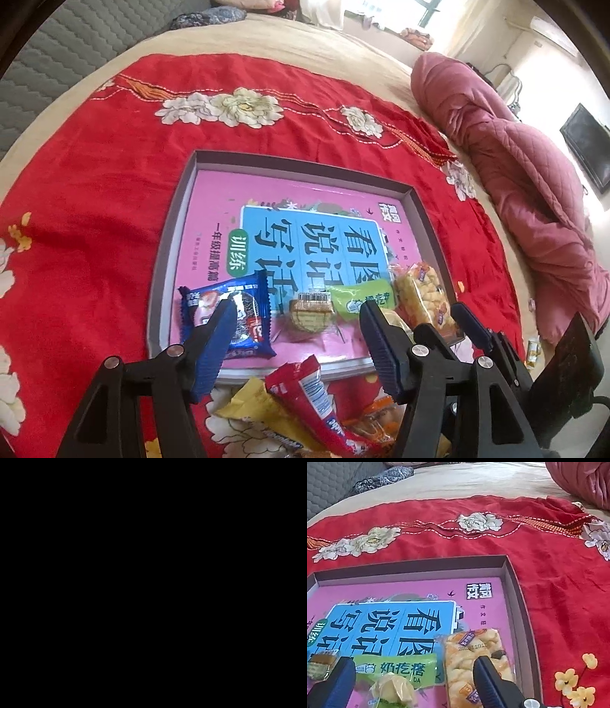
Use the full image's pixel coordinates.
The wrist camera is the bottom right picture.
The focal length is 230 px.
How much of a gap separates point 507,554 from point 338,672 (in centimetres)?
29.7

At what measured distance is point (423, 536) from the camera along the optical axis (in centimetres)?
41.3

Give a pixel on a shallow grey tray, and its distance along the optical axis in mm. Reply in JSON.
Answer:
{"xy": [514, 598], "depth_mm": 235}

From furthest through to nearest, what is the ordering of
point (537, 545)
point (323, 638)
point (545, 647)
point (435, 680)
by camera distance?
1. point (537, 545)
2. point (323, 638)
3. point (545, 647)
4. point (435, 680)

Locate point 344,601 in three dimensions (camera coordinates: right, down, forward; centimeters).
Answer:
(-15.6, 2.1, 28.2)

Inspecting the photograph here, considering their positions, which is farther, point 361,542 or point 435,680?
point 361,542

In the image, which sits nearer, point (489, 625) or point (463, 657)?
point (463, 657)

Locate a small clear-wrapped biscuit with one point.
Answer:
(321, 663)

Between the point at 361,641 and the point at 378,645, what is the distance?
0.072 ft

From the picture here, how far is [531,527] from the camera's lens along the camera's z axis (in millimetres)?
403

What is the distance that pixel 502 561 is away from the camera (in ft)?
0.949

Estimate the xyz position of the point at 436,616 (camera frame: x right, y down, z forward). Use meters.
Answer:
(-0.024, 0.034, 0.243)

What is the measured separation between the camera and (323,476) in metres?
0.911

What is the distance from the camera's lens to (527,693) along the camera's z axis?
0.472ft

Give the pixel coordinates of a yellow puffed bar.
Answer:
(468, 675)

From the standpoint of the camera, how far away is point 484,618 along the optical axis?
0.234 m

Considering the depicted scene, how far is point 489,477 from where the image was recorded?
3.085ft

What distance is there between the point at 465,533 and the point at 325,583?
26.1 cm

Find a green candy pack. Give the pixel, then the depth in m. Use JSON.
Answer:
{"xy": [398, 686], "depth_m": 0.140}

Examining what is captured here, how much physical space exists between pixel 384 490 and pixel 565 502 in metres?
0.826

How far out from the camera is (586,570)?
11.46 inches
